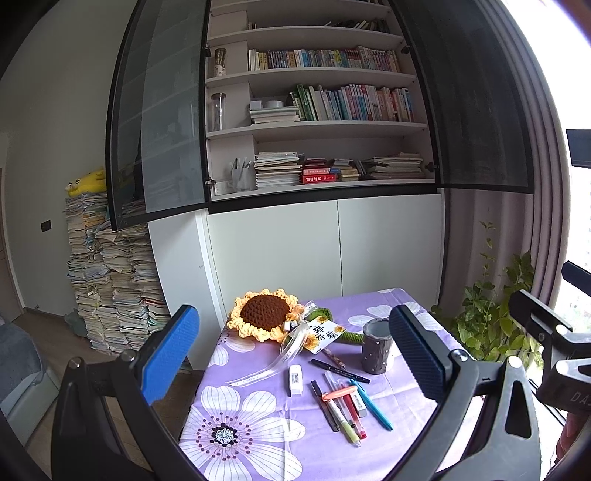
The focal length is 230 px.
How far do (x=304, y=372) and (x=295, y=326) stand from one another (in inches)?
5.12

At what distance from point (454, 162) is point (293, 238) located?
0.780m

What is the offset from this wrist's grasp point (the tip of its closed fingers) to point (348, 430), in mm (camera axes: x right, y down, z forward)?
(81, 258, 126)

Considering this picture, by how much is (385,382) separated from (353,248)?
0.614 metres

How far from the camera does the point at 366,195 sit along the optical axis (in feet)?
2.910

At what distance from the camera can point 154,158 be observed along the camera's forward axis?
496 millimetres

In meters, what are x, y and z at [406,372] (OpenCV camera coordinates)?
(0.222, 0.261, 0.364)

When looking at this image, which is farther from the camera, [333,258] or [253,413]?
[333,258]

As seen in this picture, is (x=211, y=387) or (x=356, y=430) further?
(x=211, y=387)

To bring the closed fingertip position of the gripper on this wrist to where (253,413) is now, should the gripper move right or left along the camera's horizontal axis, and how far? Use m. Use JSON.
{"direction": "left", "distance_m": 0.075}

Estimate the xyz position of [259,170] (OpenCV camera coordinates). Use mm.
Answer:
(-151, -288, 880)

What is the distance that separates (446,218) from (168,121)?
120.8cm

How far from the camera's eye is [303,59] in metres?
0.866

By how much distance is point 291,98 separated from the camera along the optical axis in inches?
36.09

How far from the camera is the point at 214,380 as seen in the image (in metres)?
0.391

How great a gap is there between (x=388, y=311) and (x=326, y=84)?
3.384 ft

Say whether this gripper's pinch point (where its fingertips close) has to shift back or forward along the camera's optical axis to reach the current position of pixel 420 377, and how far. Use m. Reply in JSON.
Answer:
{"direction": "back", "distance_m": 0.059}

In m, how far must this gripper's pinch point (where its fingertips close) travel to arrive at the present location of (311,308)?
0.480

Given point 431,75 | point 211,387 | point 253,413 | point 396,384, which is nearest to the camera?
point 253,413

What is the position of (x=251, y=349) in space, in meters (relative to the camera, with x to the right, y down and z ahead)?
(-0.111, 0.262, 0.503)

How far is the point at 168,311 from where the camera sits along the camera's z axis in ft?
2.843

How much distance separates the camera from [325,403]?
12.70 inches

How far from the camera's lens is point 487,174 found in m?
0.596

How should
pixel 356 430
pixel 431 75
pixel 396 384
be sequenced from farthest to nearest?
pixel 431 75
pixel 396 384
pixel 356 430

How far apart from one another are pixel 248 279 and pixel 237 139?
1.937 feet

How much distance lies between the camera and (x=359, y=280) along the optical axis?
0.946 m

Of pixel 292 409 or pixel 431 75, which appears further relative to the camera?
pixel 431 75
